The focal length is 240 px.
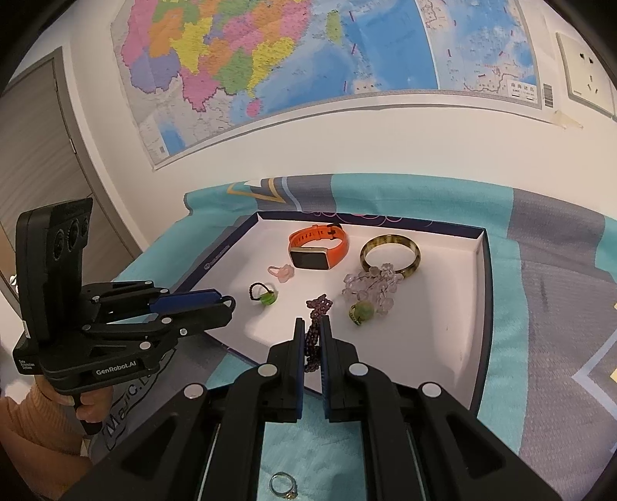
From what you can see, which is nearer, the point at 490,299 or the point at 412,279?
the point at 490,299

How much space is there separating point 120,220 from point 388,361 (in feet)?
4.981

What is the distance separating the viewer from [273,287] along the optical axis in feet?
0.813

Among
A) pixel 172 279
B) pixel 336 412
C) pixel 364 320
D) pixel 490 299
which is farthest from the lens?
pixel 172 279

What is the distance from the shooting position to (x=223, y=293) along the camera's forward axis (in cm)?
26.3

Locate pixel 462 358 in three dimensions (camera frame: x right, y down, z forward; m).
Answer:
(0.112, 0.067, 0.137)

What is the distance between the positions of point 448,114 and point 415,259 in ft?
0.595

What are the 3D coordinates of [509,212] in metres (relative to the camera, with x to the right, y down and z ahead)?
(0.244, -0.066, 0.207)

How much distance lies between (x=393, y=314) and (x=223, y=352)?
0.517 feet

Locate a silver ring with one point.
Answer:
[284, 484]

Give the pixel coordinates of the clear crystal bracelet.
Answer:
(372, 289)

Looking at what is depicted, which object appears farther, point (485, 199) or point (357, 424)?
point (485, 199)

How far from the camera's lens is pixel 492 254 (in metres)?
0.190

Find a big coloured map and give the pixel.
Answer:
[309,58]

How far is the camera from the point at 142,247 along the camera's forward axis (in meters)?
1.204

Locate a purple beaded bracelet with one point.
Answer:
[316, 324]

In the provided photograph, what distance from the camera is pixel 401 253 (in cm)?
23.3

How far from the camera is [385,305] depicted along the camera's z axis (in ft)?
0.615

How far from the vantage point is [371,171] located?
30.4 cm

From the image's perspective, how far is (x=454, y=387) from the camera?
125 mm

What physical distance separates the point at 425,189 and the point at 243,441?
11.95 inches
